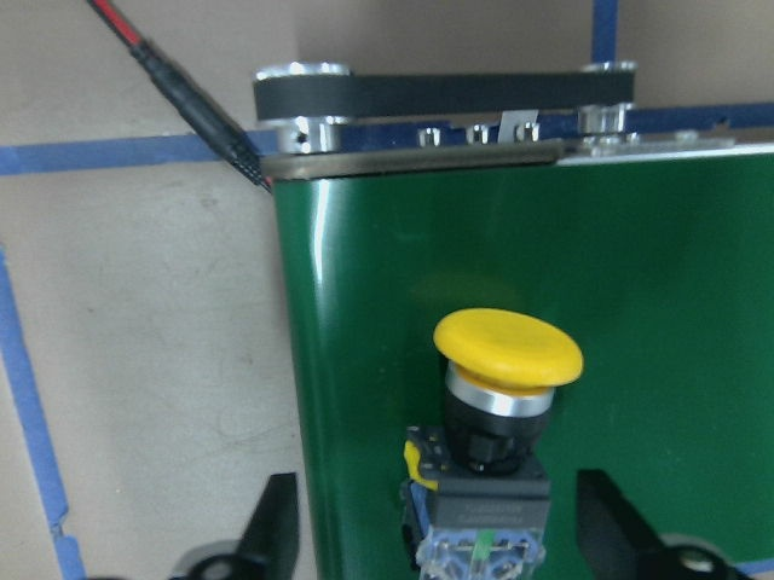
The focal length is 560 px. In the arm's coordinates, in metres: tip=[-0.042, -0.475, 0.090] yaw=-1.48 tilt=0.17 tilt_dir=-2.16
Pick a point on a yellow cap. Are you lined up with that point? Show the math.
Yellow cap: at (506, 351)
Going straight down, the gripper lands at: (433, 493)
Error right in the image: about 0.018 m
Error up in the image: about 0.044 m
Image right, in the arm's axes = (cos(yaw), sin(yaw)) = (cos(-1.48), sin(-1.48)) = (0.091, -0.996)
Image up, in the arm's axes = (-sin(yaw), cos(yaw)) = (0.996, 0.091)
Move = error right * image right + error up * image up = 0.018 * (0.091, -0.996) + 0.044 * (0.996, 0.091) = (0.045, -0.014) m
Goal = tip + move = (-0.042, -0.475) + (0.045, -0.014) = (0.003, -0.489) m
Distance to move = sqrt(0.045^2 + (-0.014)^2) = 0.047 m
Lined up (within 0.02 m)? 0.047 >= 0.02, so no
